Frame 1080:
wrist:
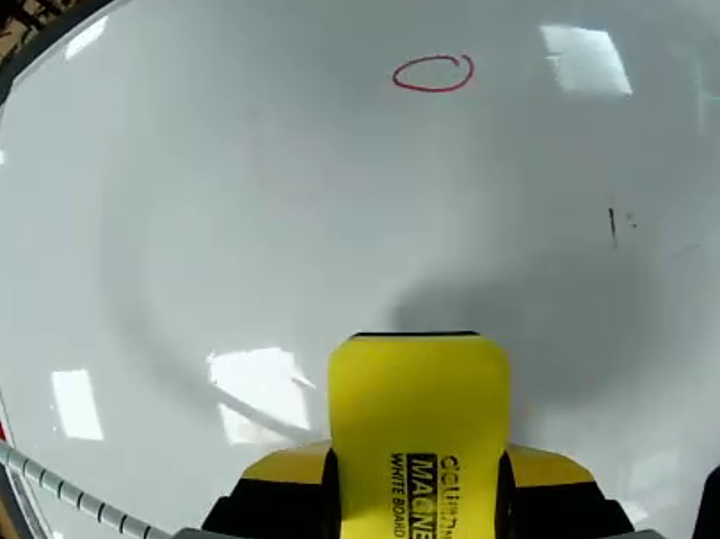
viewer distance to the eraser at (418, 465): 8.4 cm
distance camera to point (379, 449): 8.6 cm
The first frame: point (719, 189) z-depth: 13.1 cm
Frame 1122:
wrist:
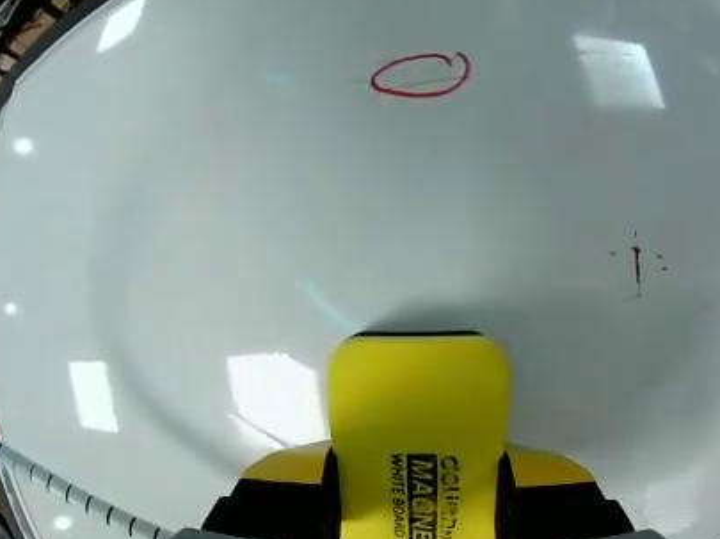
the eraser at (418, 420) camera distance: 8.6 cm
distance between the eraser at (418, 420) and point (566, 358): 6.0 cm
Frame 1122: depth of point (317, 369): 12.7 cm
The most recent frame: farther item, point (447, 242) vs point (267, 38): point (267, 38)
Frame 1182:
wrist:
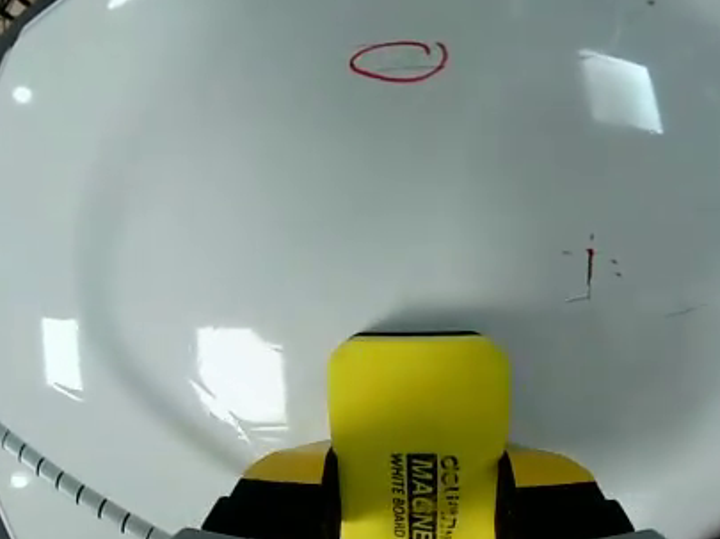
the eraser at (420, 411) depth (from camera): 8.7 cm
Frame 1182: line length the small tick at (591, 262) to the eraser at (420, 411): 8.3 cm
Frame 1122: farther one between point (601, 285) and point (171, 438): point (171, 438)
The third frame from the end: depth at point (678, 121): 13.6 cm
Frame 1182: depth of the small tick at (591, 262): 11.6 cm
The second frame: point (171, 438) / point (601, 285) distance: 18.3 cm
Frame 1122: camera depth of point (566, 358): 11.0 cm
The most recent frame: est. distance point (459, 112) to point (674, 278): 10.8 cm
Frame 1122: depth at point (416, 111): 12.8 cm
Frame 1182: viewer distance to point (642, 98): 11.6 cm
